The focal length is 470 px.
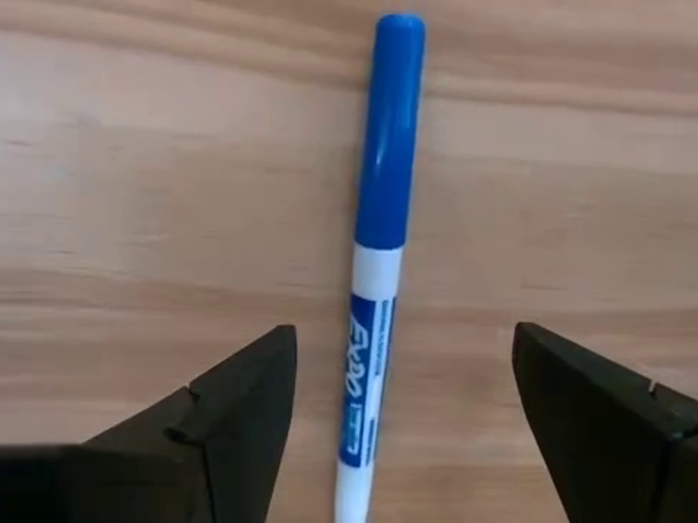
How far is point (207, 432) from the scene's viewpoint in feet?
0.202

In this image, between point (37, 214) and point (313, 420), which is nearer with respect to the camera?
point (37, 214)

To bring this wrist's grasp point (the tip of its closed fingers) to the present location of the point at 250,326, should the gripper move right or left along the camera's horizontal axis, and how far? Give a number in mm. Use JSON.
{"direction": "left", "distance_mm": 40}

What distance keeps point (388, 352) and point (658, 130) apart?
3.40 inches

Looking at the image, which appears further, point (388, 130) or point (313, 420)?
point (313, 420)

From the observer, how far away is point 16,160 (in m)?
0.109

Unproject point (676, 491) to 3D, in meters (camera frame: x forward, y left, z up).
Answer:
(0.057, -0.041, -0.029)

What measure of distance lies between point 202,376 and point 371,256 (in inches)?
1.87

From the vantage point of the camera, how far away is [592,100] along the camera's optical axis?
0.109 meters

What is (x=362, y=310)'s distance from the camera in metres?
0.115

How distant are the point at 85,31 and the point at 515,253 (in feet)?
0.364

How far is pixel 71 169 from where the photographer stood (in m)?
0.110

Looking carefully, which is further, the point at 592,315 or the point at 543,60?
the point at 592,315

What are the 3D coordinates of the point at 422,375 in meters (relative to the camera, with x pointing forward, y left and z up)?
(0.131, -0.021, -0.032)

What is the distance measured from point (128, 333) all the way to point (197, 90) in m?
0.064

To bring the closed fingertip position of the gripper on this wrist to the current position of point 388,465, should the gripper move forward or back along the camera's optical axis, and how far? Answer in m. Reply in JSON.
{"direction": "forward", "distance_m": 0.032}

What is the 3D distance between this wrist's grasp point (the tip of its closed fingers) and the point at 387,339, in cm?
1.1

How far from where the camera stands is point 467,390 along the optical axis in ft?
0.437

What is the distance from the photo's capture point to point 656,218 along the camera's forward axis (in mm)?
119

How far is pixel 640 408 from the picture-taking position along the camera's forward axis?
2.54 inches

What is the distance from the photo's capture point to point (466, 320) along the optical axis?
12.6 centimetres

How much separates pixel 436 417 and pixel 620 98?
0.096 meters

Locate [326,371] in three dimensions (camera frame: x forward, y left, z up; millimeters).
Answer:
(130, 6, -30)

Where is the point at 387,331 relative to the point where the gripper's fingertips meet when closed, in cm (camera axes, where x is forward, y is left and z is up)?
(1.0, 0.5, 0.1)

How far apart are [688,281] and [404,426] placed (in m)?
0.088
